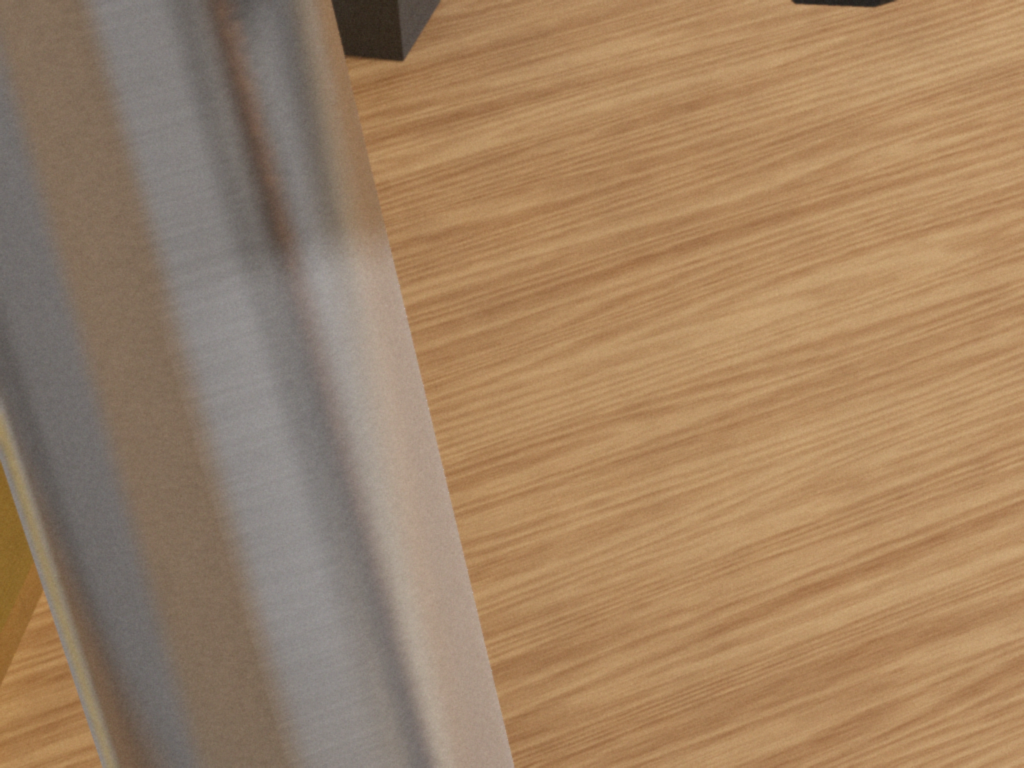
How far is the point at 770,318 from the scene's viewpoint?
72.0cm

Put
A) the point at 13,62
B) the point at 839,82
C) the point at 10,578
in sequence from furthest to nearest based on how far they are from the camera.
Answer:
1. the point at 839,82
2. the point at 10,578
3. the point at 13,62

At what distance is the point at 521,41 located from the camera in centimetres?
87.8

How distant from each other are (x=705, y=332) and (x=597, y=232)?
0.075 metres

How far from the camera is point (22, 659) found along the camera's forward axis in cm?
61.0

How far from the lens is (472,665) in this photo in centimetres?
30.5

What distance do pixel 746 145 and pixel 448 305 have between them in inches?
6.20

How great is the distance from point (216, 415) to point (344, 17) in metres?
0.622

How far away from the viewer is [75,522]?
27.6 cm

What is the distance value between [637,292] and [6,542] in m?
0.253

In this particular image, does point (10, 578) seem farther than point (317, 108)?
Yes

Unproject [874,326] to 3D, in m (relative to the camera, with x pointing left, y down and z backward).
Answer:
(-0.134, -0.021, -0.713)

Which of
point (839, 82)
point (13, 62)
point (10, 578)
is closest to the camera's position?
point (13, 62)

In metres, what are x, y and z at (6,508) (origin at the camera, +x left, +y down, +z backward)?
(0.168, 0.041, -0.642)

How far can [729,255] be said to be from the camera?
750 millimetres

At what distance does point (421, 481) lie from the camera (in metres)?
0.291

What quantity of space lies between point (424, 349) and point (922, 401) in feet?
0.596

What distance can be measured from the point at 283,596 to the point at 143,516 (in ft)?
0.076

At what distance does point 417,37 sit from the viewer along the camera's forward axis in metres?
0.882

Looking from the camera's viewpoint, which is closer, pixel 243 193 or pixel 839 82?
pixel 243 193

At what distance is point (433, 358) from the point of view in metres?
0.712

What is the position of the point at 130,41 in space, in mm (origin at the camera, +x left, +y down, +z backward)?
(49, -44, -246)
